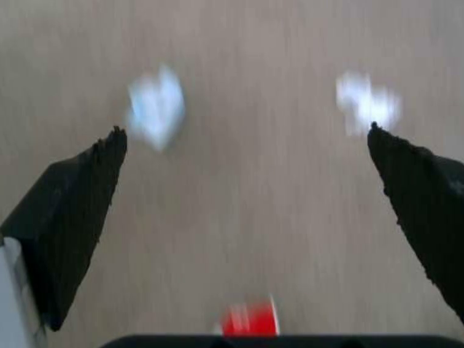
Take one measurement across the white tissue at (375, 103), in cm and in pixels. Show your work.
Physical size: about 14.2 cm
Opposite edges: (337, 103), (401, 103)
Size in the image = 401 - 337 = 64 px
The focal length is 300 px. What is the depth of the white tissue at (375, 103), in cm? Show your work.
Depth = focal length * physical size / size in the image = 300 * 14.2 / 64 = 66.6 cm
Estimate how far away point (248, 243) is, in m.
0.448
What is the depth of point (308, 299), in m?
0.405
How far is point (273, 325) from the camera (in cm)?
38.0
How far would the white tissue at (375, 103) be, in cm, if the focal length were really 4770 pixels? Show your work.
Depth = focal length * physical size / size in the image = 4770 * 14.2 / 64 = 1058.3 cm
